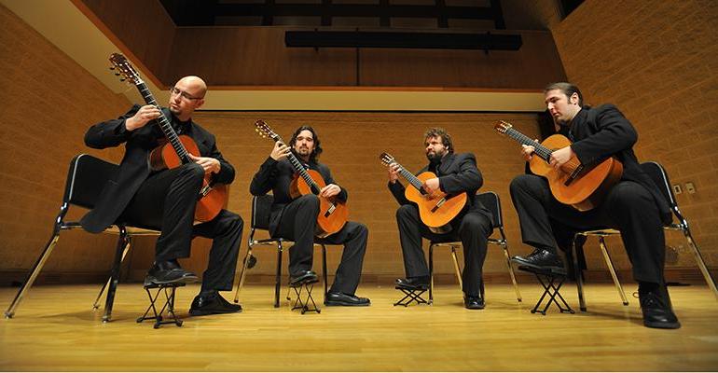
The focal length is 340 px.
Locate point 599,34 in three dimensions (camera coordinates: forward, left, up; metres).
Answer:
(3.50, -2.44, 1.55)

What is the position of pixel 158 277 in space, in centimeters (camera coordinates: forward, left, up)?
(132, 77, -35)

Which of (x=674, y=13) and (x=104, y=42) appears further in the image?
(x=104, y=42)

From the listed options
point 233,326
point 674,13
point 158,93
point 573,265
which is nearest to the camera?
point 233,326

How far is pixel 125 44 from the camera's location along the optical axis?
3828mm

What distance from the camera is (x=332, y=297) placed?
216cm

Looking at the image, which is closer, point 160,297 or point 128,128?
point 128,128

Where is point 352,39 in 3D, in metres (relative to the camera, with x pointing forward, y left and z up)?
(4.71, 0.10, 2.01)

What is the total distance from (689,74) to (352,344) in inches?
148

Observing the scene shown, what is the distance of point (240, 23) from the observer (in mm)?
5559

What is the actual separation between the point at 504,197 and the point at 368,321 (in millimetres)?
4290

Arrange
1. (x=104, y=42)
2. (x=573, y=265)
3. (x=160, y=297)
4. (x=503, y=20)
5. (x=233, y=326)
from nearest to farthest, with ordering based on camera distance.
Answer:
(x=233, y=326)
(x=573, y=265)
(x=160, y=297)
(x=104, y=42)
(x=503, y=20)

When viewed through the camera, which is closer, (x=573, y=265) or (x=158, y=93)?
(x=573, y=265)

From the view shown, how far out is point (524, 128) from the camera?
545 cm

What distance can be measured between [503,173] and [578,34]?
2.15 m

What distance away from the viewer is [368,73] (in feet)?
15.7

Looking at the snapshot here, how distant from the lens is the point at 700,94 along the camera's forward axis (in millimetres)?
2953

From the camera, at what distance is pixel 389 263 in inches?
193

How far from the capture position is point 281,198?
2373 mm

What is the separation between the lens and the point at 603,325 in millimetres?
1312

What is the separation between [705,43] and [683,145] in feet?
2.92

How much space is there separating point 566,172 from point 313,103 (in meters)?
3.98

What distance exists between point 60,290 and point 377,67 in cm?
425
